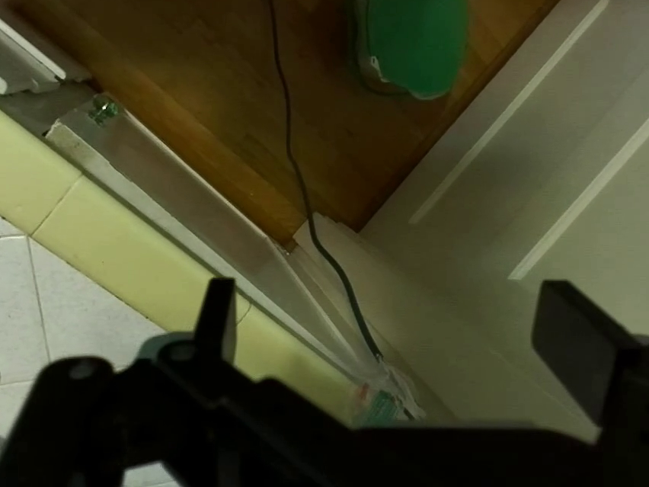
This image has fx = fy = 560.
Distance of pixel (529,243) from the lens? I need it in cm. Roughly is fine.
approximately 66 cm

What's the distance from my viewpoint to pixel (38,272)? I need it in cm. Roughly is fine.
approximately 37 cm

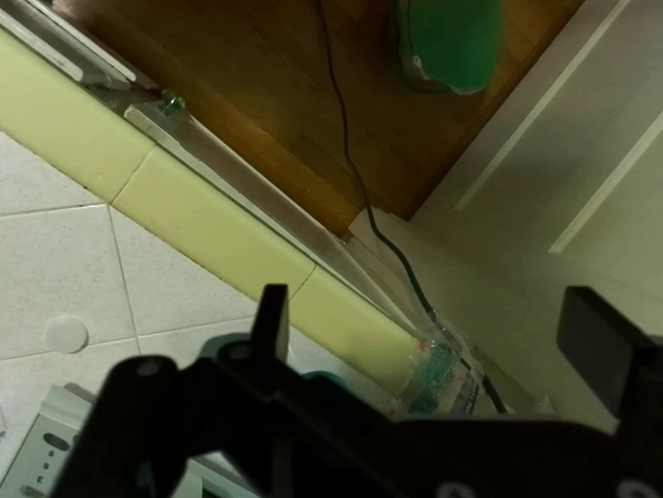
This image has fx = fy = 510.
Distance of pixel (540,431) from the lens? I need it in cm. Roughly is fine.
approximately 9 cm

What's the distance from my viewpoint to pixel (50,376)? I need it in cm. Roughly is fine.
approximately 40 cm

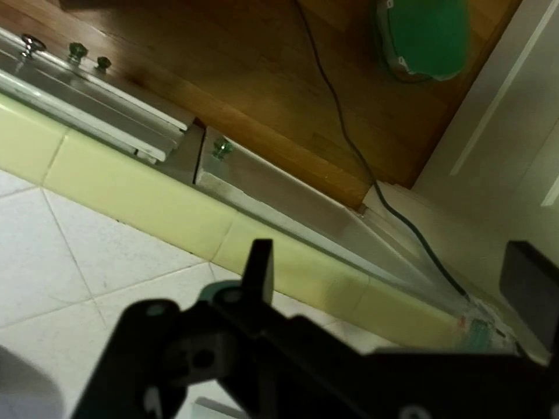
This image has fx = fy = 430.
Distance of pixel (257,51) from the lens? I need it in cm. Roughly is fine.
approximately 105 cm

What's the distance from my viewpoint to pixel (345,178)? I need it in cm. Roughly is fine.
approximately 116 cm

